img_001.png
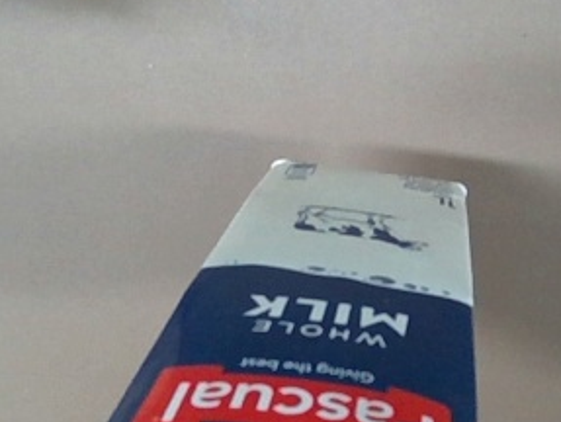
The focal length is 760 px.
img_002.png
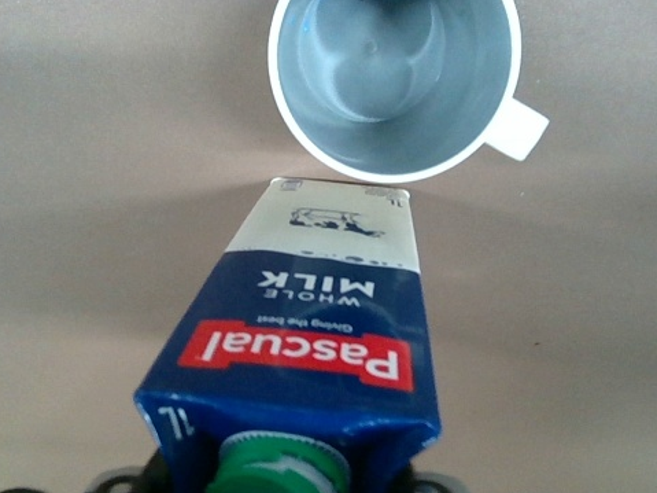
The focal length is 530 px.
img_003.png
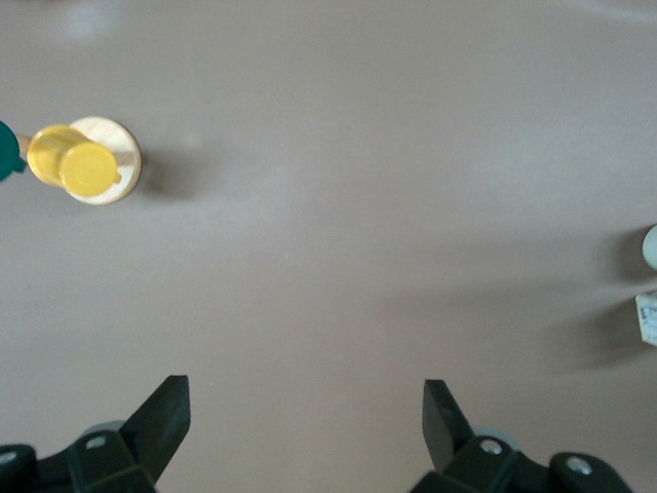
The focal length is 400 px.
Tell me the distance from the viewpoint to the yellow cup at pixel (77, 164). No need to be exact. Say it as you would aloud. Forty-five centimetres
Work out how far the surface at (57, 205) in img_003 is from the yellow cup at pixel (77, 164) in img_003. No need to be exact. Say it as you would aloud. Twenty-two centimetres
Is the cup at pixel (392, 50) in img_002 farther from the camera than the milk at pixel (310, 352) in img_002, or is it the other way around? The cup
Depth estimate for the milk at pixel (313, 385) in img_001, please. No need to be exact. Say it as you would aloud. Thirteen centimetres
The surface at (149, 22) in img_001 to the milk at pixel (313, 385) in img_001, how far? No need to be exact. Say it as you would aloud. Thirty-one centimetres
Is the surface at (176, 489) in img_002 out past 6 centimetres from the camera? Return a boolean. True
